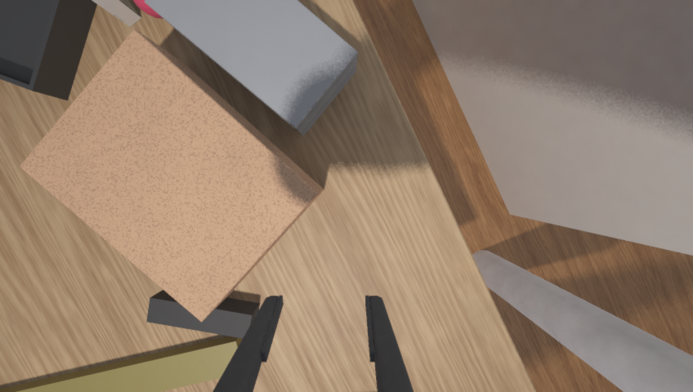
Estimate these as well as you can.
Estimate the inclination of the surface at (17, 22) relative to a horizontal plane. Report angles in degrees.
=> 0 degrees
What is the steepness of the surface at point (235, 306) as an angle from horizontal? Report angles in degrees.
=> 90 degrees
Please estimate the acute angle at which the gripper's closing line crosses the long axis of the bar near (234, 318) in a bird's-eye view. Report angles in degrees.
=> 10 degrees
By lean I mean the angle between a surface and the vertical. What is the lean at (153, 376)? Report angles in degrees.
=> 90 degrees
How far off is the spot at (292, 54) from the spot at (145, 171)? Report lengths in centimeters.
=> 13.7 cm
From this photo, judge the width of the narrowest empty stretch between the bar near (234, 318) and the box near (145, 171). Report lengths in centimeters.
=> 0.9 cm
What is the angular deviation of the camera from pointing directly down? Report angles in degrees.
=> 4 degrees
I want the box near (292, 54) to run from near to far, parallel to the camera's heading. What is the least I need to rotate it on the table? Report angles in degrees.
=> 49 degrees
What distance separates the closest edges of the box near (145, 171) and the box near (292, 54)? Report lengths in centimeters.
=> 1.9 cm
